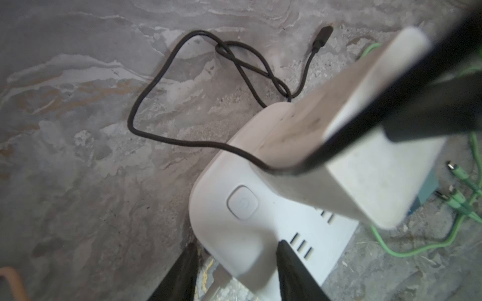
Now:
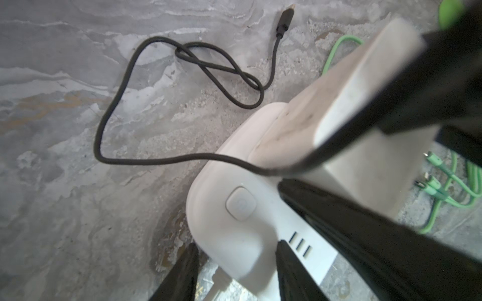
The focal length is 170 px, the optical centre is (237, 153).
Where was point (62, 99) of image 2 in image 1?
[115, 86]
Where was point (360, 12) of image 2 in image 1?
[393, 19]
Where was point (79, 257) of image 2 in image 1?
[120, 230]
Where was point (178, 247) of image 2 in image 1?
hidden
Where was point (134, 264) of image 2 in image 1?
[167, 243]
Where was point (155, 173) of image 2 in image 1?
[191, 161]
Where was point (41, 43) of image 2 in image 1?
[100, 34]
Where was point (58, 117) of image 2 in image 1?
[110, 102]
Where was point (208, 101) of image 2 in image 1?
[242, 97]
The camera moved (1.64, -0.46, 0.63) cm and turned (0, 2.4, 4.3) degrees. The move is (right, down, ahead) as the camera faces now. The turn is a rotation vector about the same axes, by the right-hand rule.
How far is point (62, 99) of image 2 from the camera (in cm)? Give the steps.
Same point in image 1: (115, 86)
Lens distortion: small
Corrected for the turn = (115, 86) rotated by (0, -2.4, -4.3) degrees = (99, 94)
Shift in x = 99 - 62 = 37 px
Pixels from centre = 99 - 237 = -138 px
Depth = (focal length * move right - pixels from centre * move ahead) / shift = (170 * 1.64 - (-138) * 0.63) / 37 = (278.8 - (-86.94)) / 37 = 365.74 / 37 = 9.9 cm
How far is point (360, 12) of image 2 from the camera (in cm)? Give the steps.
Same point in image 1: (393, 19)
Lens distortion: small, but non-square pixels can throw off triangulation
Depth ≈ 17.5 cm
